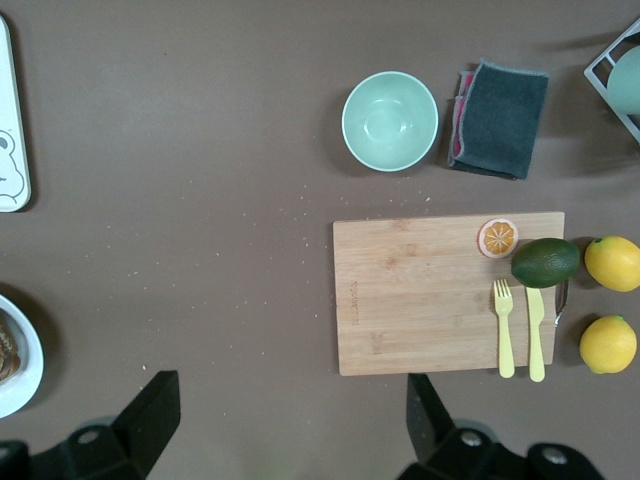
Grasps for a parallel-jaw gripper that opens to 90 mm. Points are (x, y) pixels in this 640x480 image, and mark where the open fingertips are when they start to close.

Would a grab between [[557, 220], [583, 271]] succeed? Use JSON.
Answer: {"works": false, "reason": "slips"}

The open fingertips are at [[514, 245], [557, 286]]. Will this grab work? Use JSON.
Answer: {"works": true}

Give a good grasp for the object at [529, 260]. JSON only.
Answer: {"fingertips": [[524, 289], [565, 236]]}

